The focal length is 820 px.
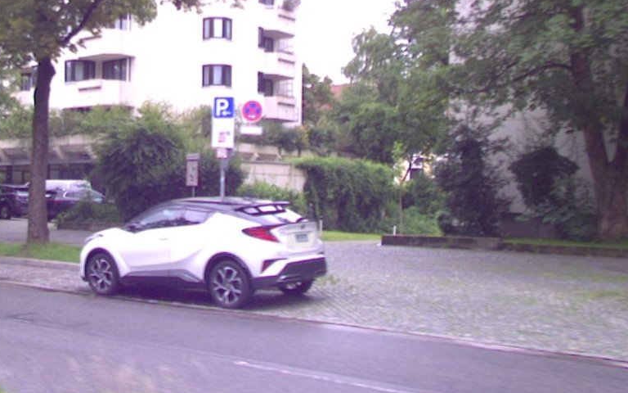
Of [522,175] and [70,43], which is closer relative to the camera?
[70,43]

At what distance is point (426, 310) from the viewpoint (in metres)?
11.5

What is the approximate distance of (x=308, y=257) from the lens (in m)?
11.7

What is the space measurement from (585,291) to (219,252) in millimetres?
5615

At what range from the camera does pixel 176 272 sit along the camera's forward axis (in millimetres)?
11879

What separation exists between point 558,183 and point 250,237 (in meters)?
13.6

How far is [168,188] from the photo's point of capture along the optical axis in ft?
86.7

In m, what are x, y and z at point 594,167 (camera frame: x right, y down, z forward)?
(7.47, -0.80, 23.71)

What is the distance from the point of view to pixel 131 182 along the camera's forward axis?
89.6 ft

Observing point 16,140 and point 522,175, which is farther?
point 16,140

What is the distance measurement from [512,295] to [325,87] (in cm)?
6845

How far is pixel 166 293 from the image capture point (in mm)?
13077

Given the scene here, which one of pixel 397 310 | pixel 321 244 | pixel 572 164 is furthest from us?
pixel 572 164

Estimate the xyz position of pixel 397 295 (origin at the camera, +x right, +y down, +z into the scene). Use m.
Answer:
(1.20, 1.43, 12.60)

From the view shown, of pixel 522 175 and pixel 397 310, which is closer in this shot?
pixel 397 310

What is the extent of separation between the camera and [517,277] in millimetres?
14814

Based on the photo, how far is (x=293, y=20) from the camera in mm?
54266

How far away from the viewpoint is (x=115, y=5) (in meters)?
20.4

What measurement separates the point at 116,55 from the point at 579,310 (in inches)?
1464

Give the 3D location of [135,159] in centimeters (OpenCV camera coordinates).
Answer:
(-608, -121, 2710)

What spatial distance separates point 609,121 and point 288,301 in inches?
391

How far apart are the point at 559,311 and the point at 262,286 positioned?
3.86 meters

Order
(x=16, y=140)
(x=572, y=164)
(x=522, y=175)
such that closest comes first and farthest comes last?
(x=572, y=164) → (x=522, y=175) → (x=16, y=140)
